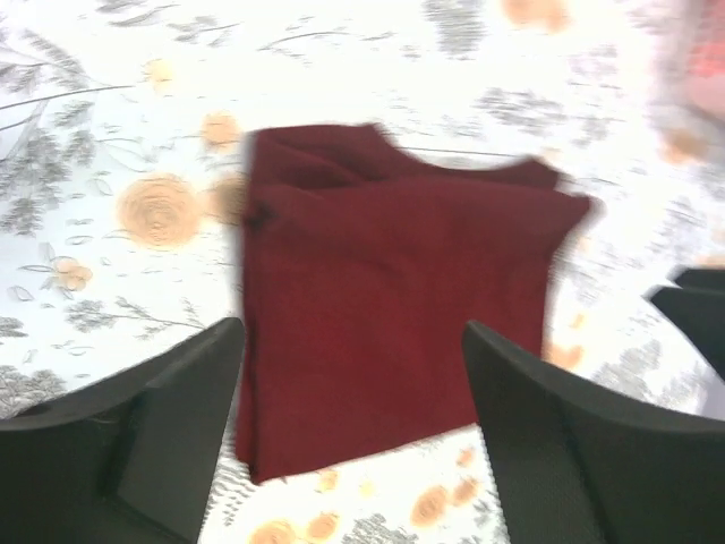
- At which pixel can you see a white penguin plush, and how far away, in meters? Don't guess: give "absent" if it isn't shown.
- absent
- At which pixel can you see the maroon t-shirt, and how far away, in meters? Don't guess: give "absent" if it isn't shown.
- (385, 295), 0.282 meters
